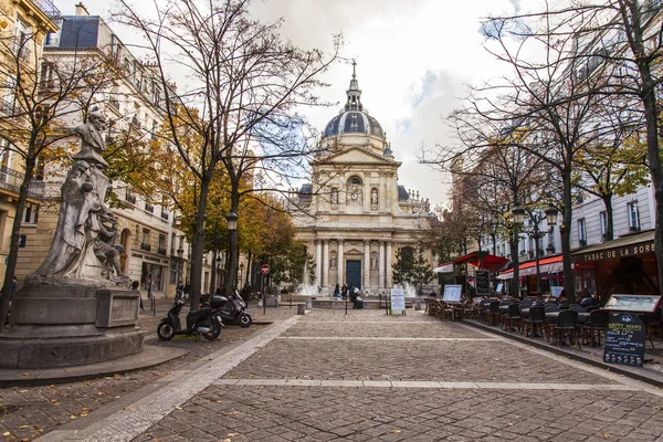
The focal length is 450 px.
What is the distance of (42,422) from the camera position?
4.55 meters

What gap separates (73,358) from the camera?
22.6ft

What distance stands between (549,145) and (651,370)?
8263 millimetres

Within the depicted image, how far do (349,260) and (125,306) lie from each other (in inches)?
2112

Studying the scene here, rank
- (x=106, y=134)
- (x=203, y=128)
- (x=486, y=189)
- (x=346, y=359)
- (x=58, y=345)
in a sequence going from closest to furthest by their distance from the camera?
(x=58, y=345) < (x=346, y=359) < (x=203, y=128) < (x=106, y=134) < (x=486, y=189)

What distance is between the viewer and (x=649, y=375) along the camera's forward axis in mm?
7047

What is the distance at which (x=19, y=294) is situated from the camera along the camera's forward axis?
23.2 ft

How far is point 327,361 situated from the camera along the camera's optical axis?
843 centimetres

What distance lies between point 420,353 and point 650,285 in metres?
10.5

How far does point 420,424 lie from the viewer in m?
4.63

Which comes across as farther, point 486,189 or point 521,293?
point 521,293

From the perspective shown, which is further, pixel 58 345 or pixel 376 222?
pixel 376 222

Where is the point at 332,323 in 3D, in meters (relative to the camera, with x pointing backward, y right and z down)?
(-17.86, 0.02, 4.02)

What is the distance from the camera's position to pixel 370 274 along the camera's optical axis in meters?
60.3

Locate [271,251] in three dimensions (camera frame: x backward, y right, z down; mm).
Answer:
(-41594, -5514, 2782)

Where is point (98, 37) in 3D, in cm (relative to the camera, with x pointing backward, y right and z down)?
(-2822, -1445, -1143)

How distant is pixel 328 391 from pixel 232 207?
11.1 m

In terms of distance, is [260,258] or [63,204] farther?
[260,258]

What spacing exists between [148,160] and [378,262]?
45772 mm

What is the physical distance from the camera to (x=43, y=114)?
11312mm

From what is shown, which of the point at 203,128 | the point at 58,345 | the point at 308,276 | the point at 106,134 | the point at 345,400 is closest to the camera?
the point at 345,400

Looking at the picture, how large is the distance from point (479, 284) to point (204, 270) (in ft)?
117

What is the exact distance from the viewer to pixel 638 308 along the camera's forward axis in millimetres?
9250
